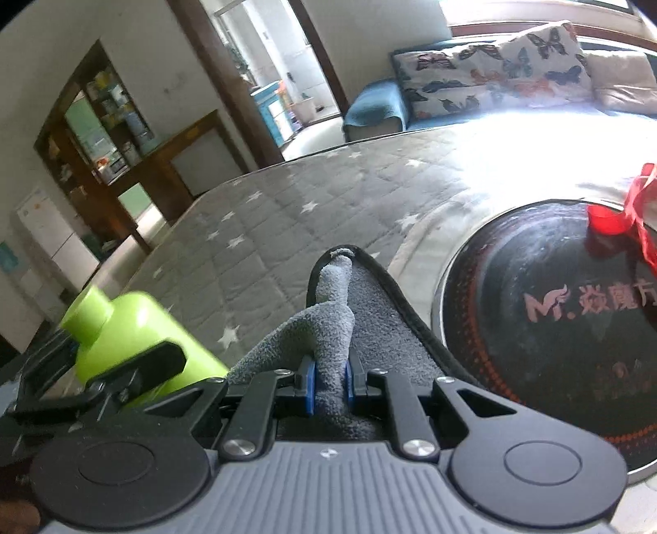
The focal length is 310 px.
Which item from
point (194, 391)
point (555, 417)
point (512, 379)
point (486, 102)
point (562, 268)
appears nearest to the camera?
point (194, 391)

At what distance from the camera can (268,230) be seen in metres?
0.371

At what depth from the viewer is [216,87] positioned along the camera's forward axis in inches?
76.56

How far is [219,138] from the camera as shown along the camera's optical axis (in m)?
2.246

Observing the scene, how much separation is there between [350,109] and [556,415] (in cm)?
132.5

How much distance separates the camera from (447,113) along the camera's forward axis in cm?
135.6

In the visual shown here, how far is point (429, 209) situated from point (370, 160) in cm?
17.1

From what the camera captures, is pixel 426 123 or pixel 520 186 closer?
pixel 520 186

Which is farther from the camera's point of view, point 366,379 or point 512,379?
point 512,379

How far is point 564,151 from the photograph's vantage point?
27.8 cm

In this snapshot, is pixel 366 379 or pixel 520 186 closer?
pixel 366 379

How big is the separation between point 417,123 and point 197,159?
6.387 feet

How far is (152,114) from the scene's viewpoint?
2.181 m

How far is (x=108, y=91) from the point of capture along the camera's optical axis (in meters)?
2.156

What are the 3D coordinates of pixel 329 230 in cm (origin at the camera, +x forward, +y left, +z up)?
(32.0, -0.1, 3.9)

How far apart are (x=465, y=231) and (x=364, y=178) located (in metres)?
0.173

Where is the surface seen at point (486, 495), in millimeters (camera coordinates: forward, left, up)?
(35, -27, -38)

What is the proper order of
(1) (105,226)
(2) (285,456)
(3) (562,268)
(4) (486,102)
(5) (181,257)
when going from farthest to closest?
1. (1) (105,226)
2. (4) (486,102)
3. (5) (181,257)
4. (3) (562,268)
5. (2) (285,456)

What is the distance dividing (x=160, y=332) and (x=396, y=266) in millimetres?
181

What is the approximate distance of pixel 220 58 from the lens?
1875 millimetres

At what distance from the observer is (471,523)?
3.0cm

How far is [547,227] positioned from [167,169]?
6.291ft

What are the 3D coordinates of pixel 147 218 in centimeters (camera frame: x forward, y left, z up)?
(332.1, 225.4, 63.2)
